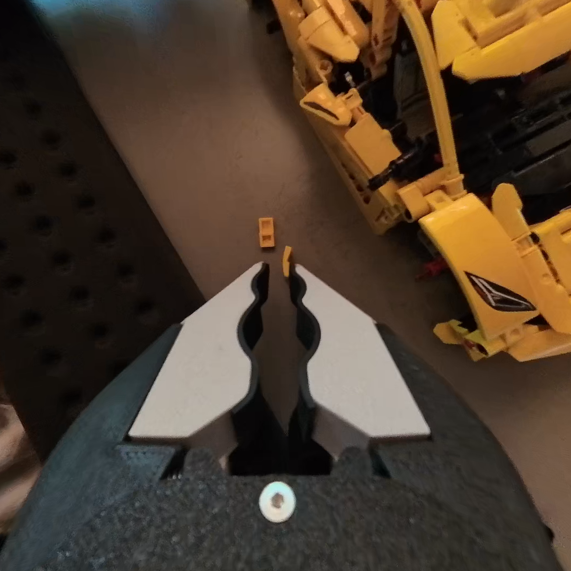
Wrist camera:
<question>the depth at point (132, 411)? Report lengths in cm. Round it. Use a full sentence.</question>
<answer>The camera sees point (132, 411) at a depth of 7 cm.</answer>
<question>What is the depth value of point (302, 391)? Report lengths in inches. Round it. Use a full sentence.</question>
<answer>Looking through the camera, point (302, 391) is about 3 in away.</answer>
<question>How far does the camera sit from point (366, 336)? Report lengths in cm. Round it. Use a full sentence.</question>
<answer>From the viewpoint of this photo, point (366, 336) is 9 cm away.</answer>
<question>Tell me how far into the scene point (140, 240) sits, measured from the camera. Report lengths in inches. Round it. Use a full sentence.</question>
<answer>Measured from the camera, point (140, 240) is 6 in away.</answer>
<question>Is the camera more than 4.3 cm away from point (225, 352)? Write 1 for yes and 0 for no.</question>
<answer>1</answer>
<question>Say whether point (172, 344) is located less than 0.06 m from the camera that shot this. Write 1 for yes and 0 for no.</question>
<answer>0</answer>
